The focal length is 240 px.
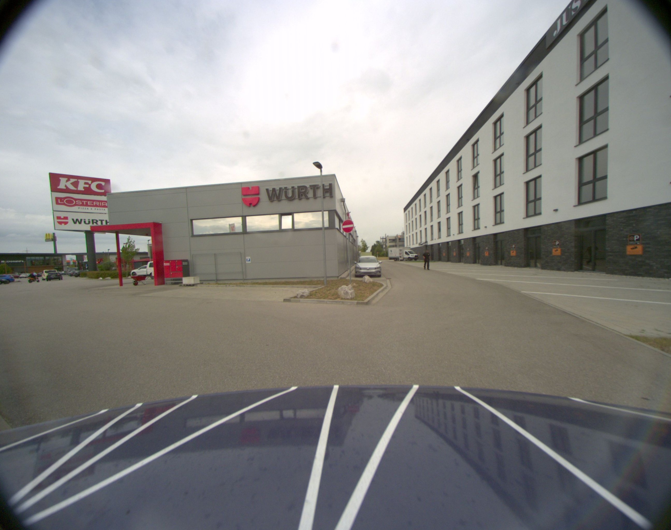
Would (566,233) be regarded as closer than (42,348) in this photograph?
No

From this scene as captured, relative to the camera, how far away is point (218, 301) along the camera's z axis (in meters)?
9.82

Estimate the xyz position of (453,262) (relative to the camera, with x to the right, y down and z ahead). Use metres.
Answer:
(15.34, -0.74, 31.07)

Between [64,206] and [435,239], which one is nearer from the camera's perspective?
[435,239]

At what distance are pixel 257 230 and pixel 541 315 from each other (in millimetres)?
14751

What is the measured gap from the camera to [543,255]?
595 inches

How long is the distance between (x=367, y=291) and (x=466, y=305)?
4002mm

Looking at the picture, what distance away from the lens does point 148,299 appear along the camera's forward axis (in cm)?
1121

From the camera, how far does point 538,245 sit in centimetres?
1605

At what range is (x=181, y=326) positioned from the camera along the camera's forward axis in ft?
20.8

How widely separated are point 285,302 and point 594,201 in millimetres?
15924

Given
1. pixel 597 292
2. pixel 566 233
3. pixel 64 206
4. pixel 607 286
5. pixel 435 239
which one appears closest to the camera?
pixel 597 292

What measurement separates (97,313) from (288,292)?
6893 millimetres

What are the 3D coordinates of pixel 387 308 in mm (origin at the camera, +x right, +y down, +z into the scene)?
(1574, 1281, 7346)

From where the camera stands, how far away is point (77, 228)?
4524 cm

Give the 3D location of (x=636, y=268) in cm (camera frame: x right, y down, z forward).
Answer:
(1263, 3, 994)

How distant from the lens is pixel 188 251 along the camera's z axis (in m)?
16.3

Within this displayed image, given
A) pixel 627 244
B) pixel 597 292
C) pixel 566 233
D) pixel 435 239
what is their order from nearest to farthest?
pixel 597 292 < pixel 627 244 < pixel 566 233 < pixel 435 239

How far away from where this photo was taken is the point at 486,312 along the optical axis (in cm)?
625

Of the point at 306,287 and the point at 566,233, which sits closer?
the point at 306,287

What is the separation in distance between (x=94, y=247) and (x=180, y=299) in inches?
2209

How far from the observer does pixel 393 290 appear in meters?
10.8

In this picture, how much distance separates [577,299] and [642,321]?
2.48 meters
